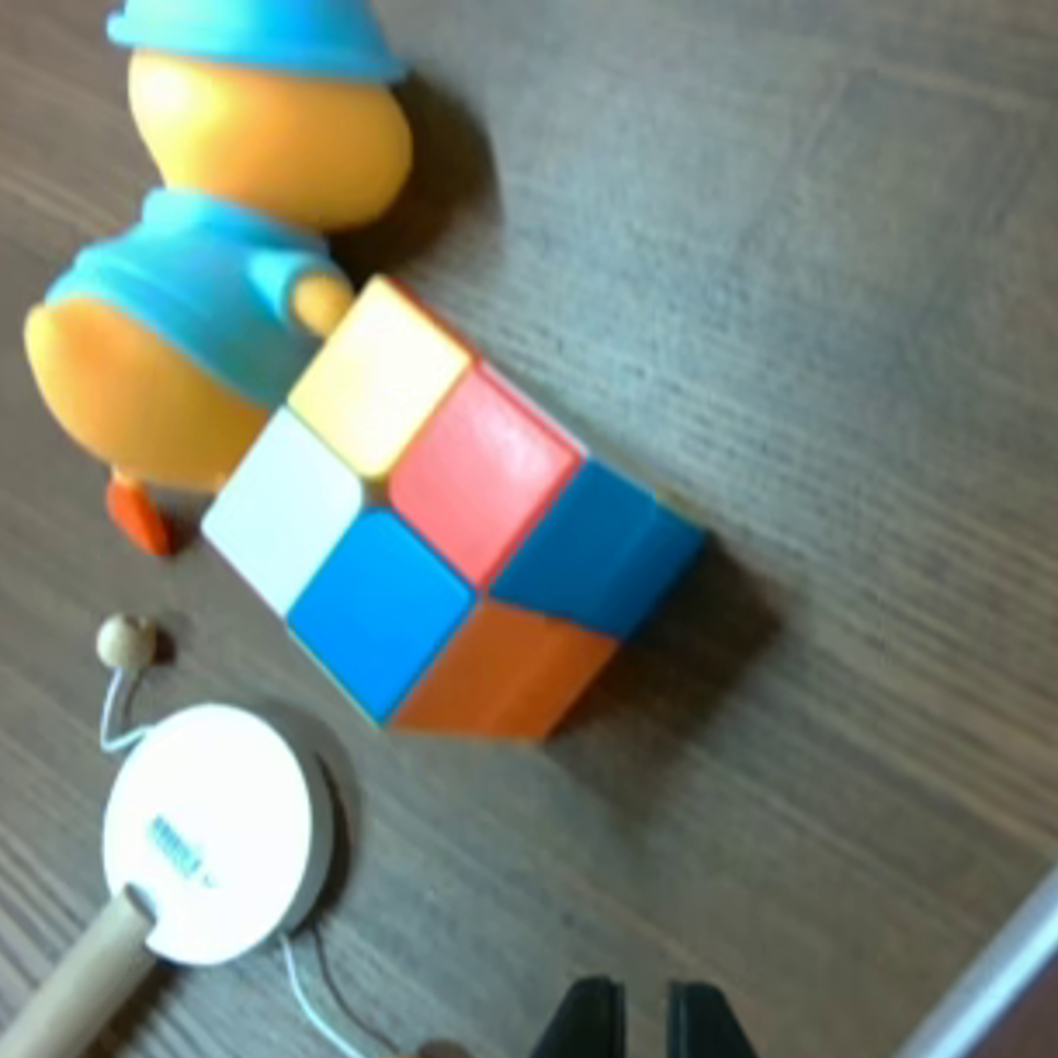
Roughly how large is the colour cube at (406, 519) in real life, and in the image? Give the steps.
True size ≈ 6.5 cm
Edges: (279, 416), (594, 671)
Size in pixels = sqrt((594 - 279)^2 + (671 - 416)^2) = 405 px
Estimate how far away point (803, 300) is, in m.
0.198
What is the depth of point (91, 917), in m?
0.241
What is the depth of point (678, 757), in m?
0.195
